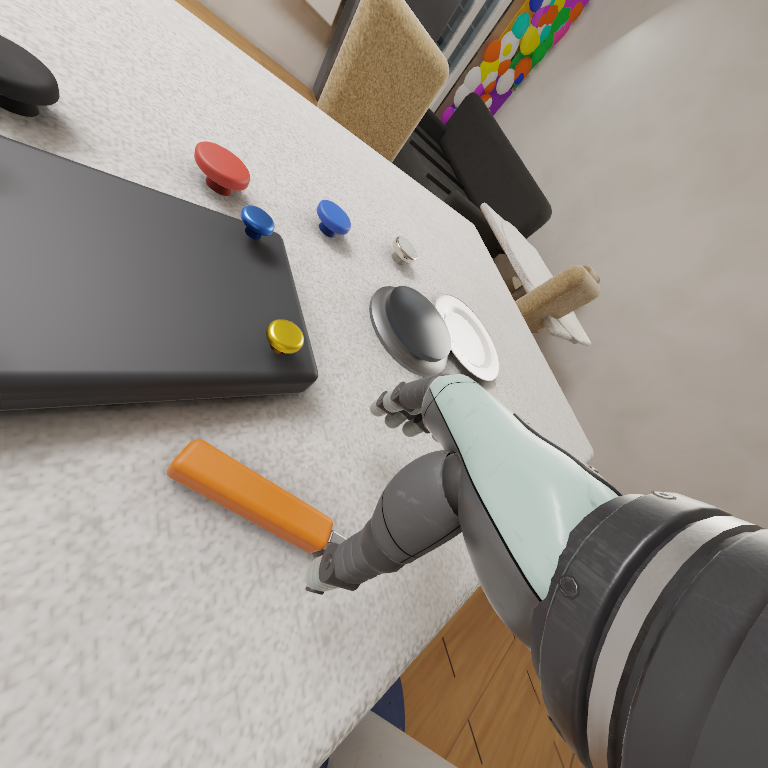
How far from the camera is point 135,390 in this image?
15.1cm

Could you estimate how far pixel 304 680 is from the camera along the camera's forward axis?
165 millimetres

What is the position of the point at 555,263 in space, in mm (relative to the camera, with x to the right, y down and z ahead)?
(1728, -1214, 2753)

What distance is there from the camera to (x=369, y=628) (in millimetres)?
200

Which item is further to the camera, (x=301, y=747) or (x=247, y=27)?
(x=247, y=27)

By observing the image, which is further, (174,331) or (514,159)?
(514,159)

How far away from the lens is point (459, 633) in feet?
3.74

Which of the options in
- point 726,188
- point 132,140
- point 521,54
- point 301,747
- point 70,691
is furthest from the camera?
point 521,54

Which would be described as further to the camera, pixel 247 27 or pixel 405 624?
pixel 247 27

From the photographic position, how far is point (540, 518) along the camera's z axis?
0.07 metres

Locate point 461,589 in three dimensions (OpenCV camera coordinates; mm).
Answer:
(76, 201, 268)

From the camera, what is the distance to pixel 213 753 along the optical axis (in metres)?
0.13

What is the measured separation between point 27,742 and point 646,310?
10.781 ft

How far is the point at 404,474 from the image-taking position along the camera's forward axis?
0.336 ft

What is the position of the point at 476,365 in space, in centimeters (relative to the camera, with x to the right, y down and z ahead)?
(16.4, -3.3, 48.3)

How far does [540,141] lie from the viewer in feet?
9.23

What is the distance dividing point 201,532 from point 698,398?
3.18m

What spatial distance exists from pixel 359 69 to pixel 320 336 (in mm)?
1403

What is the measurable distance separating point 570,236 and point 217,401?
3.44 m

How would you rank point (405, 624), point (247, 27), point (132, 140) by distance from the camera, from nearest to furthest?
point (405, 624), point (132, 140), point (247, 27)

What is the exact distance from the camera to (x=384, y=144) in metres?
1.34

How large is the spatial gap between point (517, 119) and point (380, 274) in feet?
13.09

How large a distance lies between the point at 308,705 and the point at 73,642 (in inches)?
4.98
